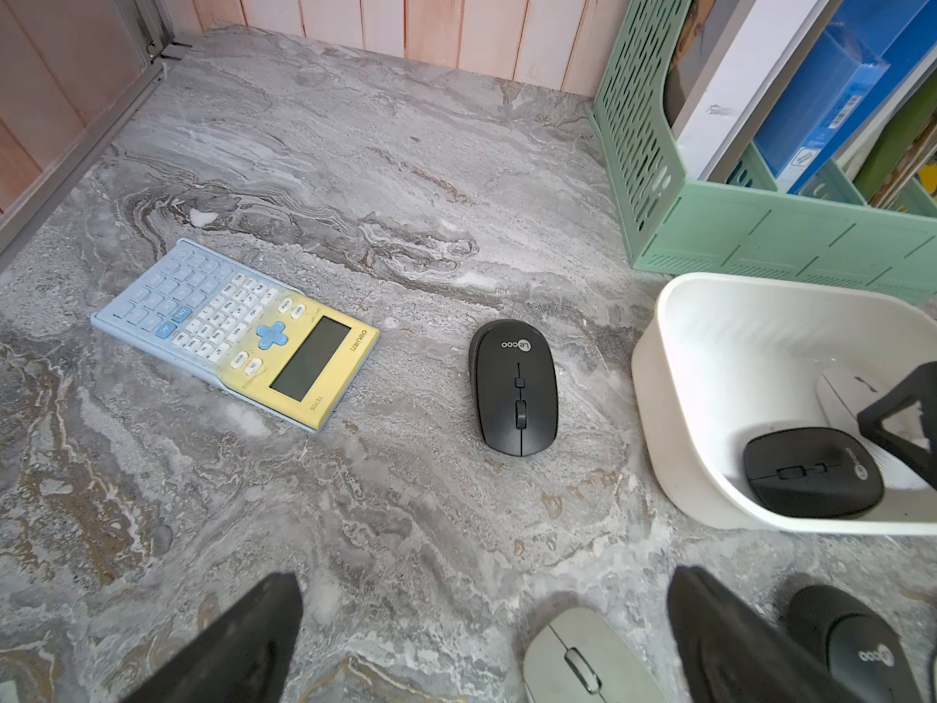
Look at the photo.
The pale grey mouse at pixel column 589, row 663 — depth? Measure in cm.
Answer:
Around 19.2 cm.
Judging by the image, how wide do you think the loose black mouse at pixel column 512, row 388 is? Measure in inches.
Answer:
roughly 2.2 in
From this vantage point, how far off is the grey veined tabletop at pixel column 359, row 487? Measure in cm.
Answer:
Roughly 23.9 cm.
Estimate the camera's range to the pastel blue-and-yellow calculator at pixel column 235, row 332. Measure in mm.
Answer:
It's about 257 mm away.
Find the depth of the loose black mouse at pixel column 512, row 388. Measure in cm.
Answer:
I'd estimate 25.7 cm.
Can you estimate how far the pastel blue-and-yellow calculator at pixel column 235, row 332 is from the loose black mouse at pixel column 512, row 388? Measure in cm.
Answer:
Approximately 18.3 cm.
